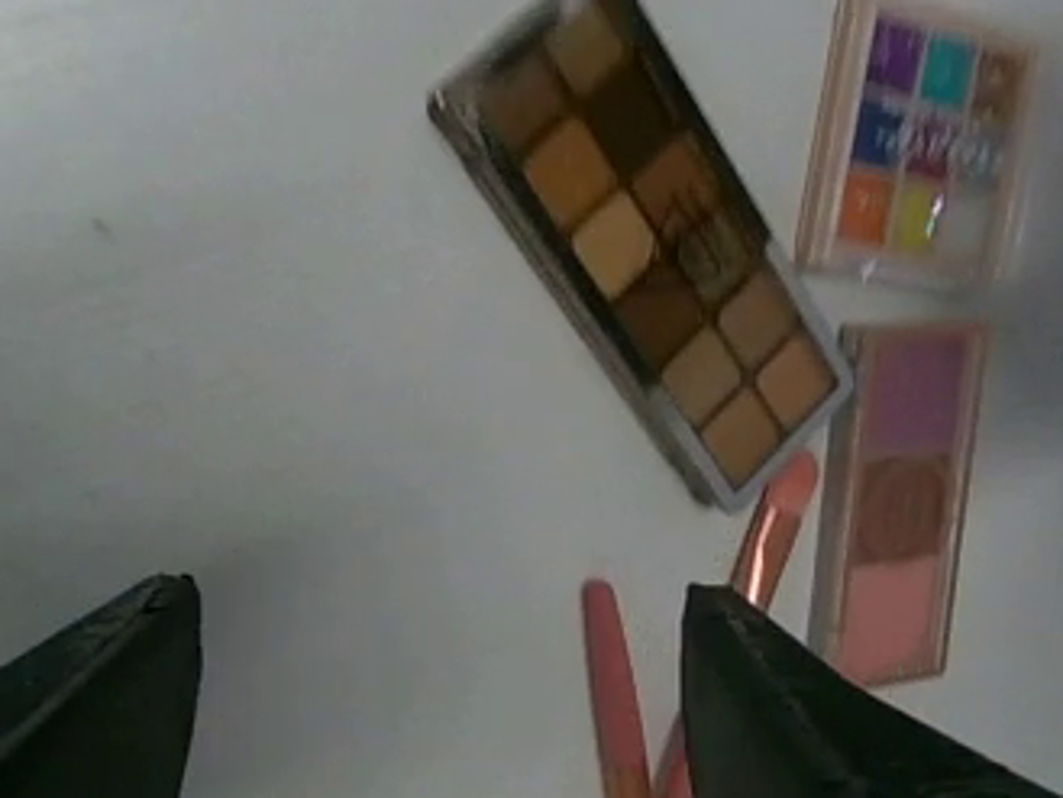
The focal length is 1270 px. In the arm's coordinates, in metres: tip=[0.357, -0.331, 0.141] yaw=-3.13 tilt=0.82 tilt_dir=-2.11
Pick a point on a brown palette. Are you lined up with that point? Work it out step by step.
Brown palette: pixel (573, 121)
Going straight down, the gripper lands at: (150, 430)
Offset right in the image: about 0.096 m
Offset up in the image: about 0.063 m
Image right, in the arm's axes = (cos(yaw), sin(yaw)) = (cos(-3.13), sin(-3.13)) = (-1.000, -0.012)
Image up, in the arm's axes = (-sin(yaw), cos(yaw)) = (0.012, -1.000)
Move = offset right * image right + offset up * image up = 0.096 * (-1.000, -0.012) + 0.063 * (0.012, -1.000) = (-0.095, -0.064) m
New position = tip + move = (0.357, -0.331) + (-0.095, -0.064) = (0.262, -0.395) m
Distance to move = sqrt((-0.095)^2 + (-0.064)^2) = 0.115 m
Lined up (within 0.02 m)? 0.115 >= 0.02, so no
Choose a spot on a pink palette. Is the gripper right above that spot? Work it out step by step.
Pink palette: pixel (903, 437)
Going straight down, the gripper lands at: (150, 430)
Offset right in the image: about 0.205 m
Offset up in the image: about -0.019 m
Image right, in the arm's axes = (cos(yaw), sin(yaw)) = (cos(-3.13), sin(-3.13)) = (-1.000, -0.012)
Image up, in the arm's axes = (-sin(yaw), cos(yaw)) = (0.012, -1.000)
Move = offset right * image right + offset up * image up = 0.205 * (-1.000, -0.012) + (-0.019) * (0.012, -1.000) = (-0.205, 0.017) m
New position = tip + move = (0.357, -0.331) + (-0.205, 0.017) = (0.152, -0.314) m
Distance to move = sqrt((-0.205)^2 + 0.017^2) = 0.206 m
Lined up (within 0.02 m)? 0.206 >= 0.02, so no
